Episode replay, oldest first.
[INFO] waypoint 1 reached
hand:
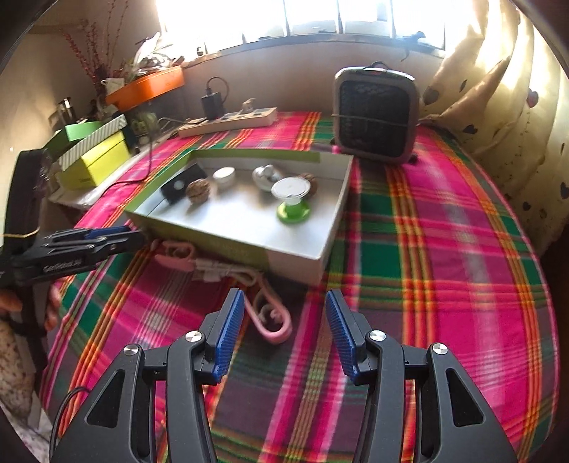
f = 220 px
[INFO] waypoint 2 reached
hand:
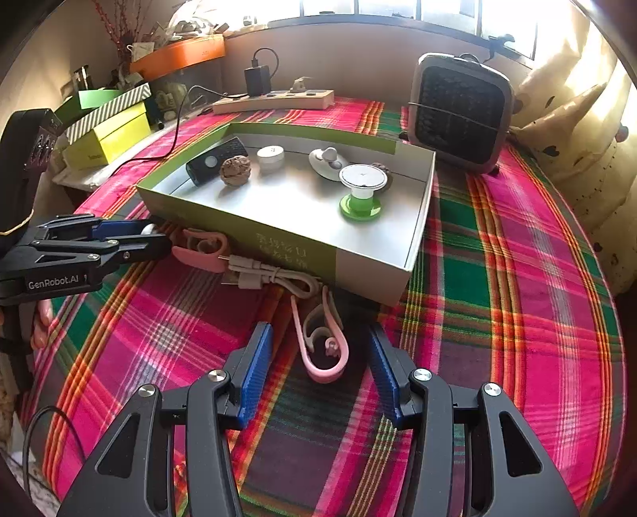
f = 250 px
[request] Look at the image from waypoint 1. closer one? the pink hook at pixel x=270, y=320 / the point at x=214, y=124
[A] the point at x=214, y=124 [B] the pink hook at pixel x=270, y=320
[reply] B
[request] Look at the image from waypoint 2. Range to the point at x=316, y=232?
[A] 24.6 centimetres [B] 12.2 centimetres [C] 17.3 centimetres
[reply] C
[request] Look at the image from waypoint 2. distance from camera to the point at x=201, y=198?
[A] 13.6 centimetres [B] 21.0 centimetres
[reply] B
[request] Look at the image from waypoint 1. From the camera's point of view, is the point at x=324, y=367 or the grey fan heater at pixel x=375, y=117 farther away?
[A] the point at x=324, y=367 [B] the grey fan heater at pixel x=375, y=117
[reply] B
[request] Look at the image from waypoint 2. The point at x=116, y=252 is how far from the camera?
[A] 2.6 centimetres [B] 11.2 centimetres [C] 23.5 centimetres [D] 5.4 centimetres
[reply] B
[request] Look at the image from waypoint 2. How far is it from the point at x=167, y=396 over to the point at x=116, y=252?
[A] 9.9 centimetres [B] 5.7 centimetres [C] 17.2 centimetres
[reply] A
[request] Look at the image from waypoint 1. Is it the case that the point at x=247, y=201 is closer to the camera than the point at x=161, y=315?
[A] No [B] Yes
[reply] A
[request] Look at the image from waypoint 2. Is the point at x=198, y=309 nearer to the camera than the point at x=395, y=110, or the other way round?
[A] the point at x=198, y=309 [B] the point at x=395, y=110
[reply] A
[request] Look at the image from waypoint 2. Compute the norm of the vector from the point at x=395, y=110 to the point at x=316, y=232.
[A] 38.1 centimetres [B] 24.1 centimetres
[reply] A
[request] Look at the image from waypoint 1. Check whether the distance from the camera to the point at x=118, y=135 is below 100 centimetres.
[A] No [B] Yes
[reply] B
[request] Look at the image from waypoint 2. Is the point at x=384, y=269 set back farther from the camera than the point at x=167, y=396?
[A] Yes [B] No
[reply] A
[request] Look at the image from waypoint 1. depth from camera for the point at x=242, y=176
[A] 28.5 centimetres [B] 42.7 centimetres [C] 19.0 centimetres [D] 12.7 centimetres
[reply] A
